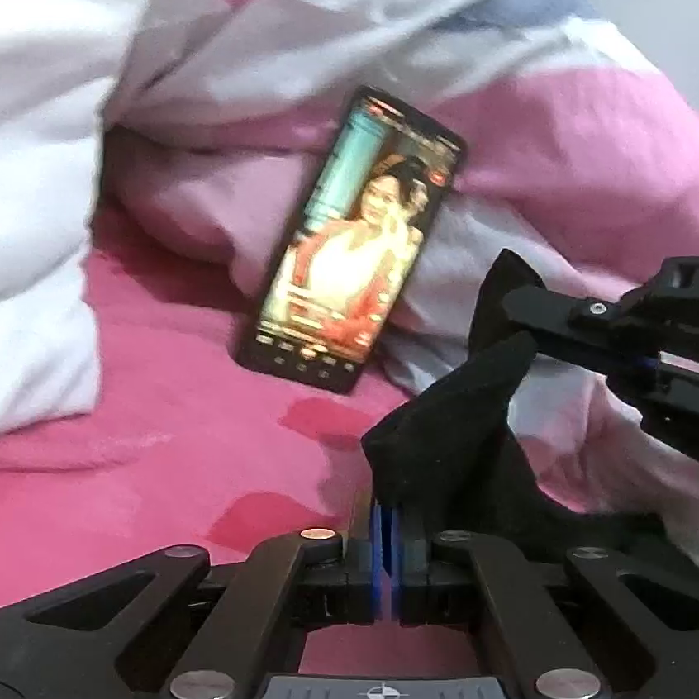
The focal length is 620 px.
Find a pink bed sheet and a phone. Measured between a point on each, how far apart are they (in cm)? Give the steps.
Pink bed sheet: at (202, 450), depth ≈ 23.1 cm
Phone: at (358, 234), depth ≈ 30.7 cm
Gap across the image ≈ 11.4 cm
Depth gap = 30.7 - 23.1 = 7.6 cm
Straight-line distance = √(gap across the image² + depth gap²) = √(11.4² + 7.6²) = 13.7 cm
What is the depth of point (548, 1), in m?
0.30
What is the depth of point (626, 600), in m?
0.08
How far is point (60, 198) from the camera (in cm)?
20.8
